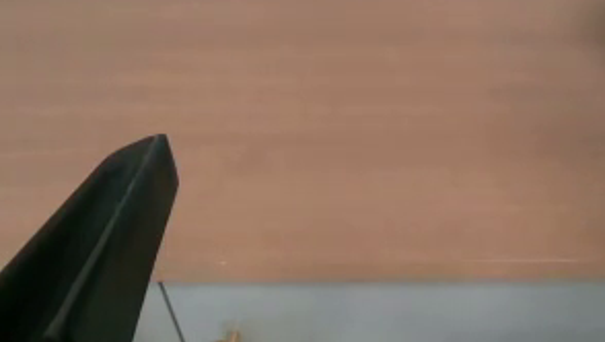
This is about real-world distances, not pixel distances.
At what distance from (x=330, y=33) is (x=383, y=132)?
14.8 centimetres

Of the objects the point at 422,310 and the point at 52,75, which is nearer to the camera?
the point at 422,310

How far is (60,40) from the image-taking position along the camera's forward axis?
0.625 meters

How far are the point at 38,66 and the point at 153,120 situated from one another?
141mm

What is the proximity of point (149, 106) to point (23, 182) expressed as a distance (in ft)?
0.353

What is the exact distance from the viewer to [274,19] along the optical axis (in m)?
0.626

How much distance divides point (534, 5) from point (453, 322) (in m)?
0.335

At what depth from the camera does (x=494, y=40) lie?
57.3 centimetres

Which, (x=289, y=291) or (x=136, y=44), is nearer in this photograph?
(x=289, y=291)

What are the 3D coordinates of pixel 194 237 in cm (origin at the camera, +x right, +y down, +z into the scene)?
(-6.6, 4.2, 43.2)

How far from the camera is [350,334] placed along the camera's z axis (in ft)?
1.483

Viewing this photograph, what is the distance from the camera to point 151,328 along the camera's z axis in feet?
1.500

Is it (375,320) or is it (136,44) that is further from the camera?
(136,44)

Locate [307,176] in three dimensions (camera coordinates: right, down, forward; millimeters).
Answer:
(5, 3, 464)

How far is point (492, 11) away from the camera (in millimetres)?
609

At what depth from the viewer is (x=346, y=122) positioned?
19.79 inches

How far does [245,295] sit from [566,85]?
301mm

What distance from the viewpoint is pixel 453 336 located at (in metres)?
0.451

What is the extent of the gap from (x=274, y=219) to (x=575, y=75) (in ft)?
0.905

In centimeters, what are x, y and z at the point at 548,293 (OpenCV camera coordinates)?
(14.8, 7.3, 39.0)

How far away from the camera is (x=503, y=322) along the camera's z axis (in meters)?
0.431
